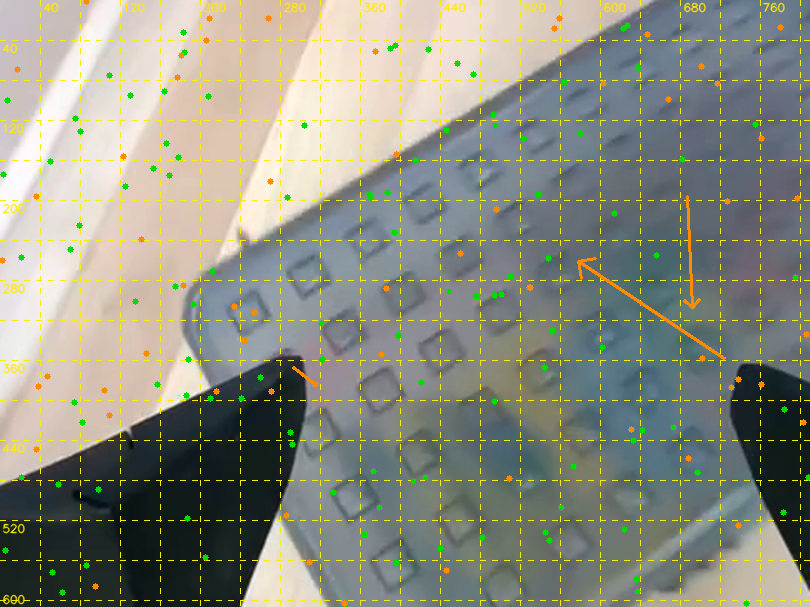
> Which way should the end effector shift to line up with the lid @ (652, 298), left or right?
Right.
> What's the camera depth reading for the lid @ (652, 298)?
15 centimeters.
